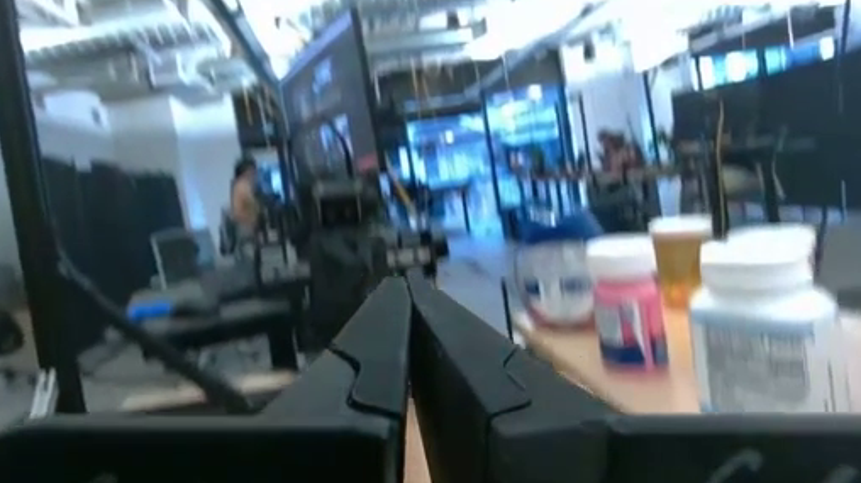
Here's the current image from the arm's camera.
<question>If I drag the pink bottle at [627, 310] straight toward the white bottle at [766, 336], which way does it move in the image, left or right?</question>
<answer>right</answer>
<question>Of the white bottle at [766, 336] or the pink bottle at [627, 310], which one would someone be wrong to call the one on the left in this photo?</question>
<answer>the white bottle</answer>
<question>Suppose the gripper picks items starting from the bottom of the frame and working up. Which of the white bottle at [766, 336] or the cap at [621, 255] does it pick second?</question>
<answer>the cap</answer>
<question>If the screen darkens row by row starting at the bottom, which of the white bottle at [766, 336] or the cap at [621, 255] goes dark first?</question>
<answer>the white bottle</answer>
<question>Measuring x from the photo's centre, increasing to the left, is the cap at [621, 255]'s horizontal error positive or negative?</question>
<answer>negative</answer>
